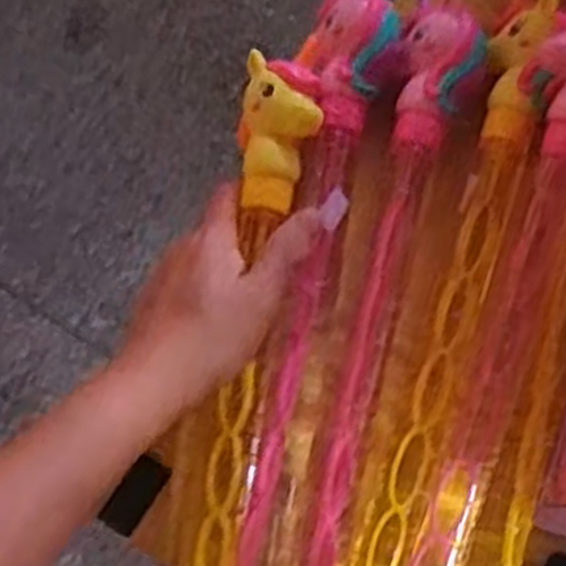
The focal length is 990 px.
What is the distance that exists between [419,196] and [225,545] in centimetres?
20.9

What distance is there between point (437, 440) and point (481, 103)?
0.182 m

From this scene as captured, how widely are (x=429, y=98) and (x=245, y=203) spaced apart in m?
0.113

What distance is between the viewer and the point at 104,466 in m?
0.454

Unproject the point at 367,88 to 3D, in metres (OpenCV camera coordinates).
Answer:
(0.046, -0.104, 0.530)

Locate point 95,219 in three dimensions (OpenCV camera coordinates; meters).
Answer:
(-0.271, -0.093, 1.490)

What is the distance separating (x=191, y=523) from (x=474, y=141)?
0.825ft

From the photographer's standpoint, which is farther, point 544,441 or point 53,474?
point 544,441

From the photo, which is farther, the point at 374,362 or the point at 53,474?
the point at 374,362

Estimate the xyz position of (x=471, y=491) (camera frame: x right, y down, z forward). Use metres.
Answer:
(0.095, 0.104, 0.489)

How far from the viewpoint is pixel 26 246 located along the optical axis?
1.489m

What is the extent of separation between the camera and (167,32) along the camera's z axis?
1.464 metres

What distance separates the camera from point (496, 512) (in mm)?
498

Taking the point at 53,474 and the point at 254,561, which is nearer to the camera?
the point at 53,474

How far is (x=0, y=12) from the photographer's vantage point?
147.9 cm

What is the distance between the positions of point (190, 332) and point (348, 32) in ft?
0.612

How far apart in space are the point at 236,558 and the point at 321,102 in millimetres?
242

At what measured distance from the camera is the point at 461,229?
0.523 metres

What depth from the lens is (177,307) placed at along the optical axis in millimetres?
489

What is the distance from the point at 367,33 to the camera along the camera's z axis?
535 mm

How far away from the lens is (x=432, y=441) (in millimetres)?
500
